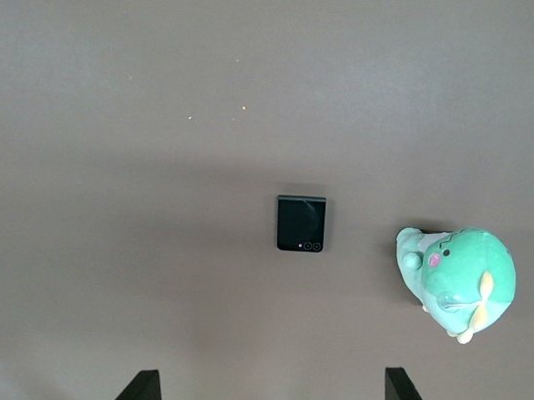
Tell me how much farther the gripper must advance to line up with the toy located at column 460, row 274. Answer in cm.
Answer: 24.7 cm.
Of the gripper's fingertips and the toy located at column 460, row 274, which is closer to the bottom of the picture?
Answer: The gripper's fingertips.
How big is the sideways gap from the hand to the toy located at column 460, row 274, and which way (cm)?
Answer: Right: 19.0 cm.
